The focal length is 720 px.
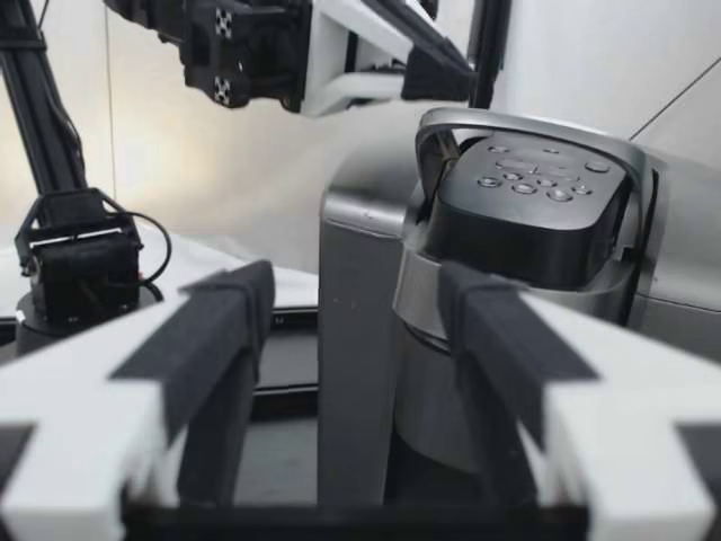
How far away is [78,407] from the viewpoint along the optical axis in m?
0.07

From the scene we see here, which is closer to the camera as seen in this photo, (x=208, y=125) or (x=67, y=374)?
(x=67, y=374)

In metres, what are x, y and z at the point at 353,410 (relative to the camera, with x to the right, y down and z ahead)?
(-0.002, 0.081, 0.448)

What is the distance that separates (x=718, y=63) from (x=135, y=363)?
0.93 m

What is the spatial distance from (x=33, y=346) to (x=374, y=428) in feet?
1.06

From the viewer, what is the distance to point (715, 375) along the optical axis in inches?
2.84

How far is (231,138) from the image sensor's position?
97.9cm

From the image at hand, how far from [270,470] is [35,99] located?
36.2cm

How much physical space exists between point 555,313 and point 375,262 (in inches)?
12.16

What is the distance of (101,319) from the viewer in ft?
2.08

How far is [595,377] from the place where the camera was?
72 mm

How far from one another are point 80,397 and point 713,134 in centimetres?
96.7

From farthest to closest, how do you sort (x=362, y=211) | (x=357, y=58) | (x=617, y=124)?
1. (x=617, y=124)
2. (x=362, y=211)
3. (x=357, y=58)

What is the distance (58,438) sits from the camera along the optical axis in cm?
6.2

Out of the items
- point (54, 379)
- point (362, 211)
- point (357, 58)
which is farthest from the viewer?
point (362, 211)

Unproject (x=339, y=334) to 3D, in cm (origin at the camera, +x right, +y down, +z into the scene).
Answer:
(-1.0, 3.2, 43.0)

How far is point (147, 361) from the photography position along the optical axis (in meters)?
0.08

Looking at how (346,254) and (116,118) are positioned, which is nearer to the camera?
(346,254)

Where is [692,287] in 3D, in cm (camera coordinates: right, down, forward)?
(16.3, 0.3, 34.9)

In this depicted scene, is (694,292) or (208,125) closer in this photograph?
(694,292)

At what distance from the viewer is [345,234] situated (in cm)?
40.2

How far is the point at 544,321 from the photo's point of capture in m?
0.09

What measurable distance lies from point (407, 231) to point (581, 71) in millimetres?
601
